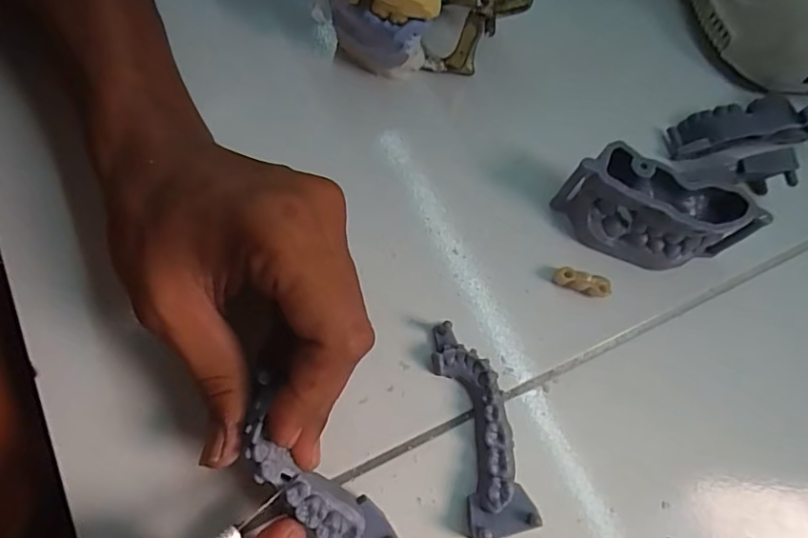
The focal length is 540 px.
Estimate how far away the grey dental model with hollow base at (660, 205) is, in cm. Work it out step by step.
Edge pixels: (565, 181), (765, 226)
True span ≈ 9.5 cm
Span in the image = √((765 − 565)² + (226 − 181)²) = 205 px
Distance from the camera = focal length × true span ÷ span in the image = 540 × 9.5 ÷ 205 = 25.0 cm
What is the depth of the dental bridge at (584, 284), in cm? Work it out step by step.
Edge pixels: (551, 274), (611, 291)
True span ≈ 2.9 cm
Span in the image = √((611 − 551)² + (291 − 274)²) = 62 px
Distance from the camera = focal length × true span ÷ span in the image = 540 × 2.9 ÷ 62 = 25.3 cm
